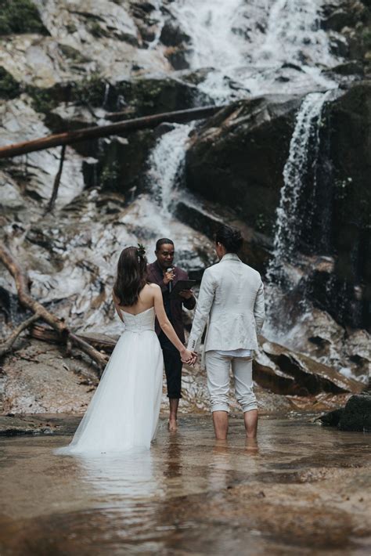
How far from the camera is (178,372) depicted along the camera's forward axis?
7.29 m

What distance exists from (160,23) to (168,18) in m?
0.46

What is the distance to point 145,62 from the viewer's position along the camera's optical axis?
25000mm

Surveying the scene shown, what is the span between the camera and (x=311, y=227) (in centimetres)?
1627

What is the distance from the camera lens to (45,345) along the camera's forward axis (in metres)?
10.6

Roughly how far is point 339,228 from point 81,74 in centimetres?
1228

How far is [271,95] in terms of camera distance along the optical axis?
639 inches

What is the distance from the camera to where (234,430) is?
6941mm

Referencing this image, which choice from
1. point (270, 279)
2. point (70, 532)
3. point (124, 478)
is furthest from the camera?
point (270, 279)

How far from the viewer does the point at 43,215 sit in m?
17.6

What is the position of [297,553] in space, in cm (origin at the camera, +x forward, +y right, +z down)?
(219, 39, 95)

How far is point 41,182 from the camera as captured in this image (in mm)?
19344

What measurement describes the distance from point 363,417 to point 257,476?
3.59 metres

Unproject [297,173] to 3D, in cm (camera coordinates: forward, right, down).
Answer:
(1616, 285, -267)

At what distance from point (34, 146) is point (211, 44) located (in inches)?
533

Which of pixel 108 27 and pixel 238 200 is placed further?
pixel 108 27

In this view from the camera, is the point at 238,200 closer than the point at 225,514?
No

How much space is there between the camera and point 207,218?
16.2 metres

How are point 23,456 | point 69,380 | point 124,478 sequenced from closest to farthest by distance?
point 124,478
point 23,456
point 69,380

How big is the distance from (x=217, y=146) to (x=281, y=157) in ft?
5.61

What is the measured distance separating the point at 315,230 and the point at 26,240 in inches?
290

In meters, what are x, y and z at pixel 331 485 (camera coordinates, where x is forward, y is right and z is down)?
(3.32, 0.77, 1.09)

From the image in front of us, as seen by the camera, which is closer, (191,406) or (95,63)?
(191,406)
